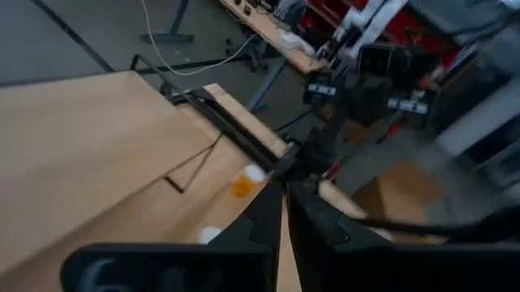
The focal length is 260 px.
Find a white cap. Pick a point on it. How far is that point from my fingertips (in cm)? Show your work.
Where the fingertips would meet: at (286, 194), depth ~ 11.0 cm
White cap: at (255, 173), depth ~ 58.4 cm
Ahead = object depth - fingertip depth = 58.4 - 11.0 = 47.4 cm
Right of the fingertips ~ -2.4 cm
Down from the fingertips ~ 3.7 cm
Total distance = sqrt(ahead**2 + right**2 + down**2) = sqrt(47.4**2 + (-2.4)**2 + 3.7**2) = 47.6 cm
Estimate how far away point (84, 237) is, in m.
0.377
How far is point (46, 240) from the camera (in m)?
0.229
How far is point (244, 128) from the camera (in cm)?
77.3
